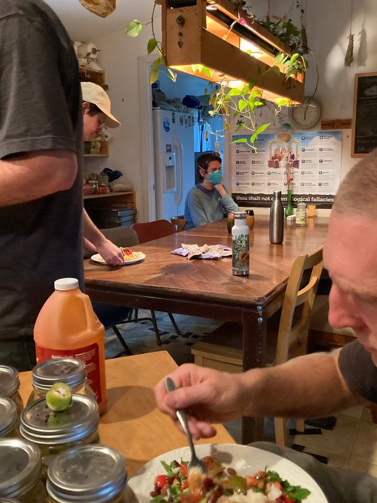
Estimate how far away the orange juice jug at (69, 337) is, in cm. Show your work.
Endpoints: (61, 278), (102, 412)
Real size: about 26.4 cm
Size in pixels = sqrt((102 - 61)^2 + (412 - 278)^2) = 140 px
Focal length: about 460 px
Distance from the camera = focal length * real size / size in pixels = 460 * 26.4 / 140 = 86.7 cm
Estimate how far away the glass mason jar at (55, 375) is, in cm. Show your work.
Endpoints: (26, 404), (96, 398)
Real size: about 11.2 cm
Size in pixels = sqrt((96 - 26)^2 + (404 - 398)^2) = 70 px
Distance from the camera = focal length * real size / size in pixels = 460 * 11.2 / 70 = 73.6 cm
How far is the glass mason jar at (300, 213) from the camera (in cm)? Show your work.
Endpoints: (301, 201), (300, 225)
Real size: about 20.3 cm
Size in pixels = sqrt((301 - 300)^2 + (225 - 201)^2) = 24 px
Distance from the camera = focal length * real size / size in pixels = 460 * 20.3 / 24 = 389.1 cm
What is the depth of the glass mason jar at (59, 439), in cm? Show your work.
Endpoints: (25, 440), (93, 399)
Real size: about 10.4 cm
Size in pixels = sqrt((93 - 25)^2 + (440 - 399)^2) = 79 px
Distance from the camera = focal length * real size / size in pixels = 460 * 10.4 / 79 = 60.6 cm
